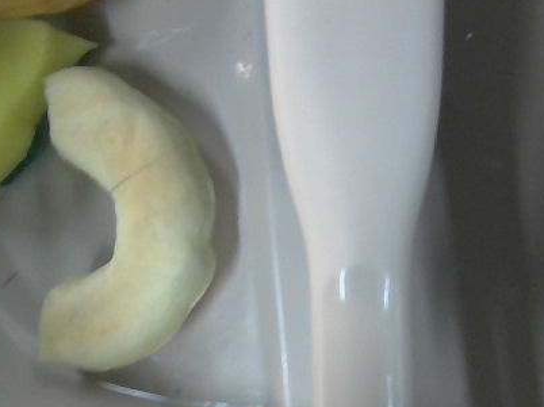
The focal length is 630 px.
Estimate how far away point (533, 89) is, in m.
0.212
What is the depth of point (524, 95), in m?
0.213
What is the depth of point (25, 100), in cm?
22.1
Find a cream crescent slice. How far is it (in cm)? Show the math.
Position in the image: (106, 318)
Edge pixels: (125, 363), (131, 88)
Span in pixels = √((131 - 125)² + (363 - 88)²) = 275 px
Physical span ≈ 10.0 cm
Depth = focal length · physical span / span in pixels = 630 · 10.0 / 275 = 22.9 cm
